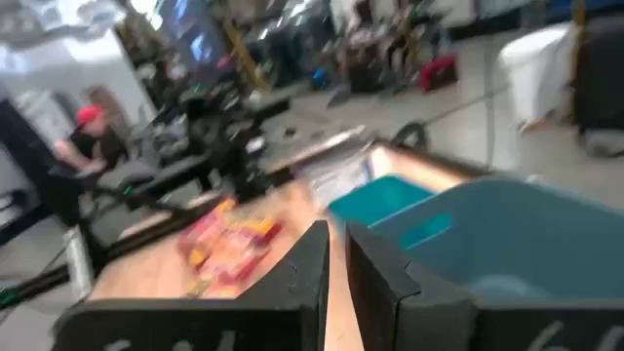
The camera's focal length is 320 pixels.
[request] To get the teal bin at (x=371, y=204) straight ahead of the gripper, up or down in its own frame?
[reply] down
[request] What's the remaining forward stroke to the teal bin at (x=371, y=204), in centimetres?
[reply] 36.2 centimetres
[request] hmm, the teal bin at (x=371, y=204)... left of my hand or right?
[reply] right
